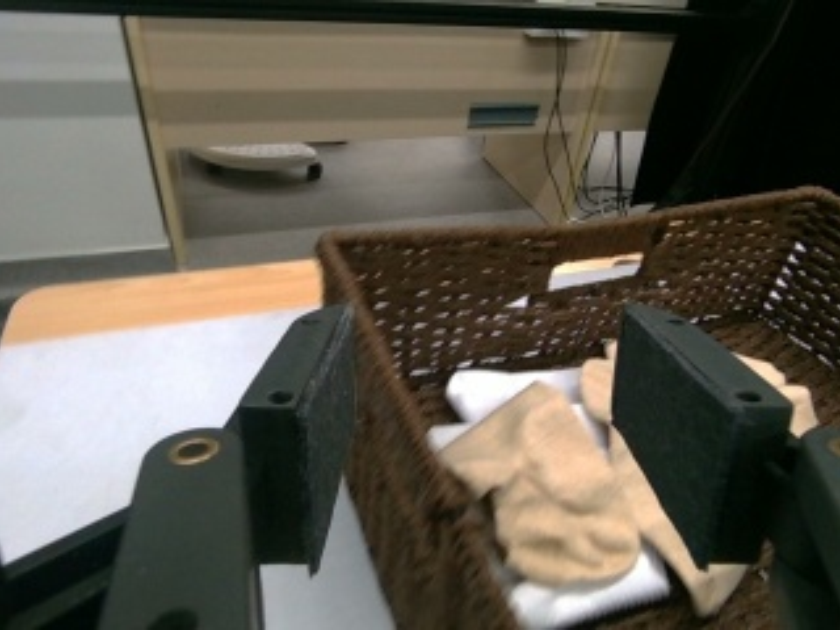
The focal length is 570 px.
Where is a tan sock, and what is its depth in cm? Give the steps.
Pixel: (528, 455)
Edges: (494, 412), (600, 578)
Span in the image = √((600 − 494)² + (578 − 412)²) = 197 px
True span ≈ 9.5 cm
Distance = focal length × true span ÷ span in the image = 570 × 9.5 ÷ 197 = 27.5 cm
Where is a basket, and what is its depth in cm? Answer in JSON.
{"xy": [783, 266], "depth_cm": 45.7}
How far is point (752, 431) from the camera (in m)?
0.070
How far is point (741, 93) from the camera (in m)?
1.376
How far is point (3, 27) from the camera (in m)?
1.117
